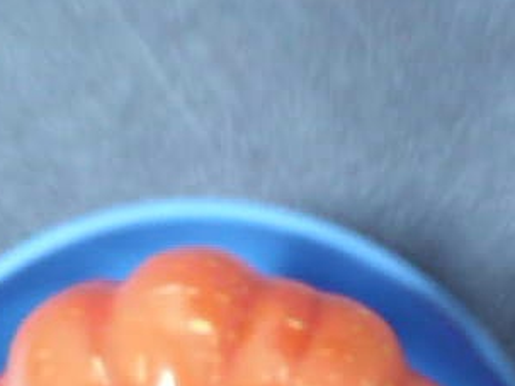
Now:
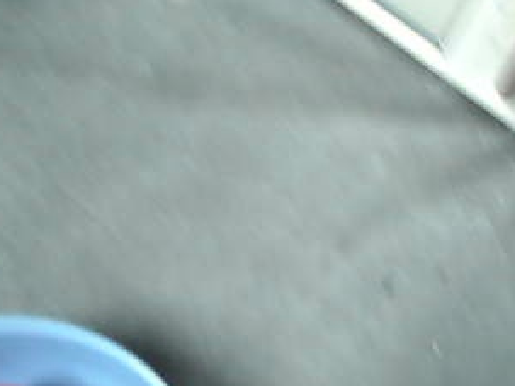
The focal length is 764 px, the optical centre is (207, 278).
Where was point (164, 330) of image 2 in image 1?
[447, 254]
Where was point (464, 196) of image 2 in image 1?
out of view
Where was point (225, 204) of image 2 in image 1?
out of view
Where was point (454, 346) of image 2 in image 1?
out of view
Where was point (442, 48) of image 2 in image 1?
out of view
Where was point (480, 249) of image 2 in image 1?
out of view
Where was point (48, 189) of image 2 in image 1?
out of view
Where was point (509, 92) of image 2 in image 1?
out of view
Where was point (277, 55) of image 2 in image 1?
out of view
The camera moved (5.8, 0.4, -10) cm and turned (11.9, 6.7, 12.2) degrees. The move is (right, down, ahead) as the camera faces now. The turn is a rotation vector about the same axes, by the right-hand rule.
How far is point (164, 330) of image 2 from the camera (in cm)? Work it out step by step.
Same point in image 1: (447, 254)
Lens distortion: small
Corrected for the turn = (447, 254) rotated by (-11.9, -6.7, -12.2) degrees = (360, 371)
Disparity in x = 360 − 164 = 196 px
Pixels from centre = 360 − 207 = 153 px
Depth = (focal length × move right − pixels from centre × move ahead) / disparity = (764 × 5.8 − 153 × (-10)) / 196 = (4431.2 − (-1530)) / 196 = 5961.2 / 196 = 30.4 cm
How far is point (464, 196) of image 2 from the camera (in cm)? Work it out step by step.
Same point in image 1: out of view, so can't triangulate
Estimated depth ≈ 32.4 cm
